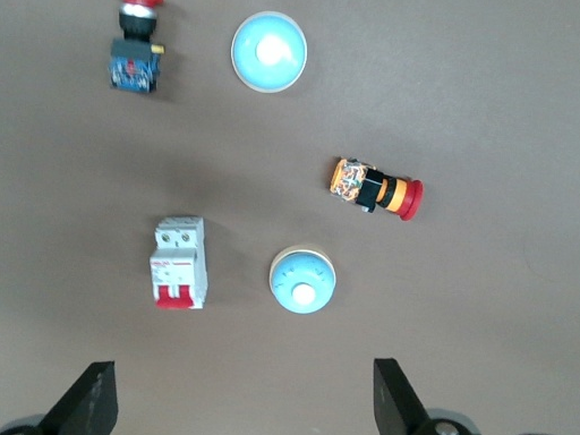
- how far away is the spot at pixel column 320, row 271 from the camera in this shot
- Somewhere near 0.404 m.
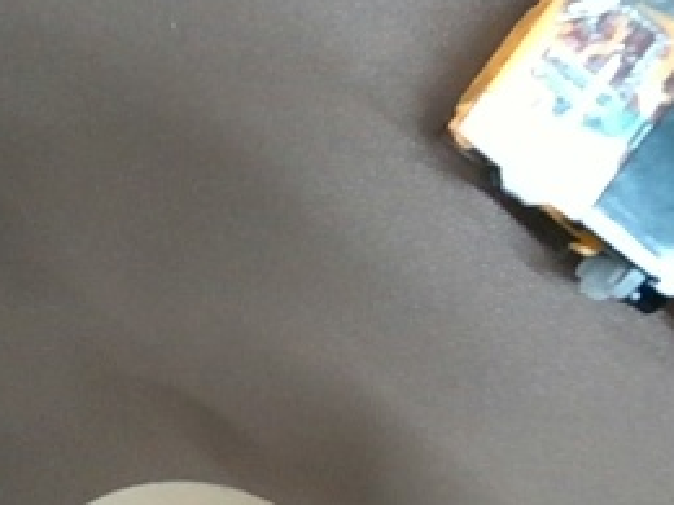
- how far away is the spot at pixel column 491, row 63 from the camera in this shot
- Somewhere near 0.165 m.
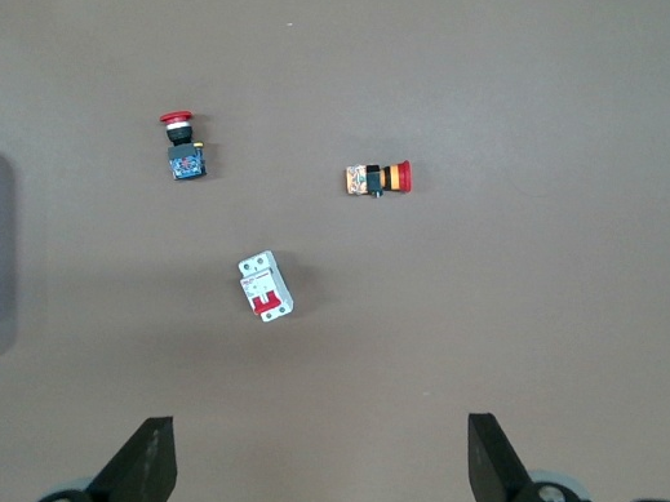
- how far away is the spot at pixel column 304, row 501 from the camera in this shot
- Somewhere near 0.672 m.
